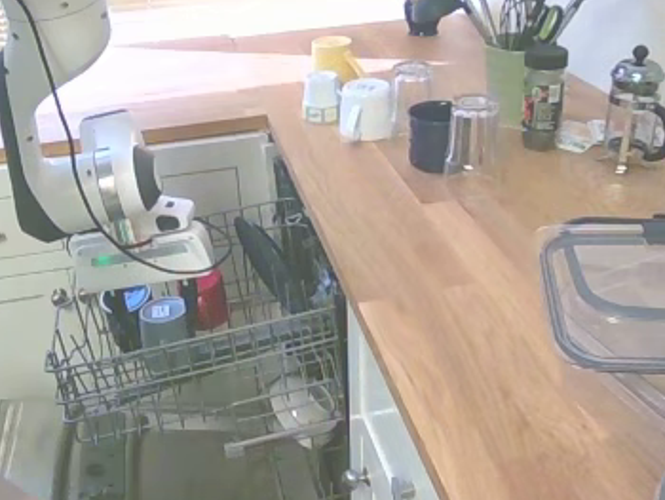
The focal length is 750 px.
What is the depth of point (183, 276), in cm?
107.3
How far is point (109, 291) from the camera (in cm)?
108.6
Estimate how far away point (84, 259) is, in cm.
106.5
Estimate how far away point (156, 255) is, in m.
1.058
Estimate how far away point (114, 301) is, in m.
1.089
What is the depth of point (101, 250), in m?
1.060
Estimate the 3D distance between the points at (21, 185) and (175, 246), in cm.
24.7
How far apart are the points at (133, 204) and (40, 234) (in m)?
0.119
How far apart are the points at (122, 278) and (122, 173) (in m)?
0.224
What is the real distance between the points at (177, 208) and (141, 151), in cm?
13.4
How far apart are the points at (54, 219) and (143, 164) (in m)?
0.125
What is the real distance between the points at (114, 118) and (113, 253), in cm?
20.5
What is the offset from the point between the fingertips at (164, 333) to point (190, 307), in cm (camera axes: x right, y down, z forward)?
4.4, -4.6, -2.8
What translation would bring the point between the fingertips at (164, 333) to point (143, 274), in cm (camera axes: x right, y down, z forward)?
-2.2, -9.6, -4.6
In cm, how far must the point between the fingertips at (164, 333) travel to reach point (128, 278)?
10.9
